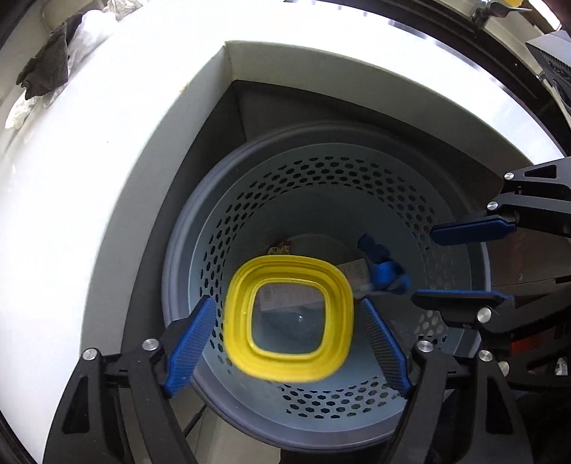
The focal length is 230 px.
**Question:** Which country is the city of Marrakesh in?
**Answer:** Morocco

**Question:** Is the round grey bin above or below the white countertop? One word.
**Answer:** Below

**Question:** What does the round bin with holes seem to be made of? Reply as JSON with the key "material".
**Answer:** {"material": "plastic"}

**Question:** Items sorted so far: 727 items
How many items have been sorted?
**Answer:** So far, 727 items have been sorted.

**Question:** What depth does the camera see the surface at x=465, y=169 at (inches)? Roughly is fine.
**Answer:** 6

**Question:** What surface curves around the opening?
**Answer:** A glossy white countertop

